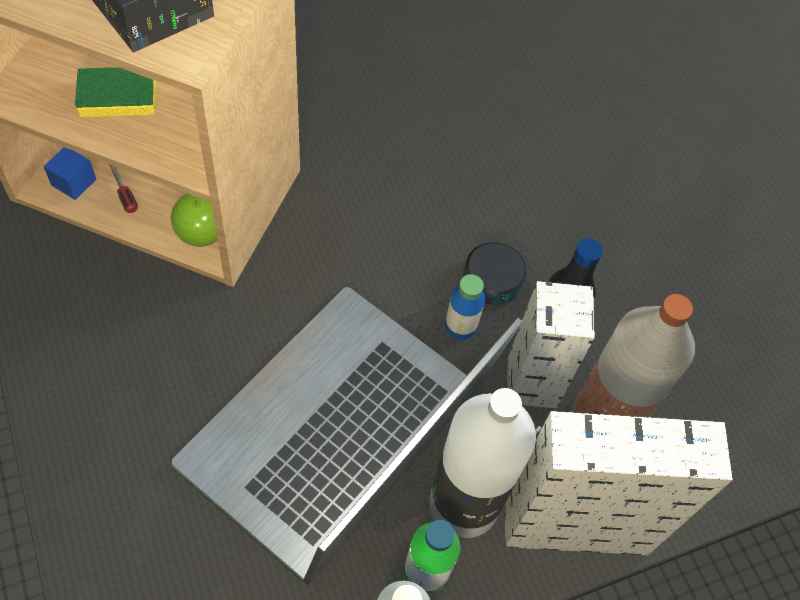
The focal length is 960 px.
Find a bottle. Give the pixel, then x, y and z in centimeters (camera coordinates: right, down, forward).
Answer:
(640, 361), at (25.7, 6.6, 102.9)

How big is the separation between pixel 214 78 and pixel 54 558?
585mm

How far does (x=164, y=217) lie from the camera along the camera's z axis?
1.351 meters

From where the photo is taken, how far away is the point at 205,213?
127.9 centimetres

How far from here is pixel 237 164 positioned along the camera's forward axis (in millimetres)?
1155

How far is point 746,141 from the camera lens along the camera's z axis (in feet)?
4.953

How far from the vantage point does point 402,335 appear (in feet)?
4.218

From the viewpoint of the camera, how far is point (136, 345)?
1265 mm

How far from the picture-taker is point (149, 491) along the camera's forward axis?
1170mm

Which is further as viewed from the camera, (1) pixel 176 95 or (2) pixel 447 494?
(1) pixel 176 95

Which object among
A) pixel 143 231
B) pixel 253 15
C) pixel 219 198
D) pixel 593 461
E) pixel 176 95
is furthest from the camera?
pixel 143 231

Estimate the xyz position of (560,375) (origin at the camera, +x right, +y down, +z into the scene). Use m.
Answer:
(0.196, 0.092, 1.175)

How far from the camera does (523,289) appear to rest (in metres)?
1.348

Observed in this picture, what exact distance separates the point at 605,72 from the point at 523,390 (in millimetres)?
617

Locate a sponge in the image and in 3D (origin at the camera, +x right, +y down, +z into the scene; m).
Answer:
[113, 93], at (-0.350, -0.253, 1.178)

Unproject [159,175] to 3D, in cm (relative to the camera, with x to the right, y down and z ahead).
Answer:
(-28.8, -14.9, 115.2)

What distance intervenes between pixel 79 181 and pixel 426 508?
2.153 ft

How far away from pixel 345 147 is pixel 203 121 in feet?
1.481

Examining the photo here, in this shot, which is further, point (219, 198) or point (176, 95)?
point (176, 95)
